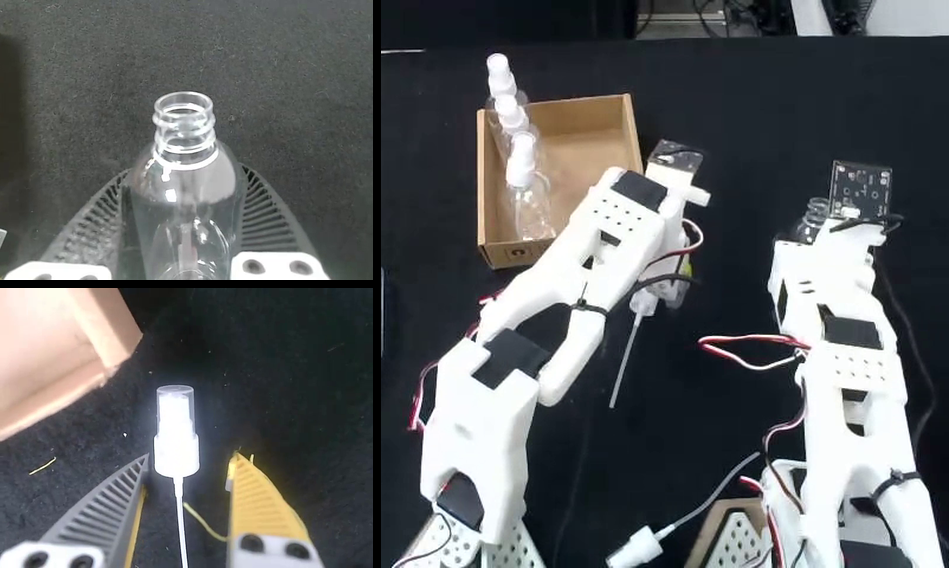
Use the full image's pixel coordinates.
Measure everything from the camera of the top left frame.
[request] How much further away from here is the surface at (242, 44) than the surface at (35, 246)?
[reply] 50 mm.
[request] For this image, determine the depth of the surface at (122, 102).
[reply] 223 mm.
[request] In this image, is the surface at (15, 100) over 170 mm away from the camera?
[reply] Yes.
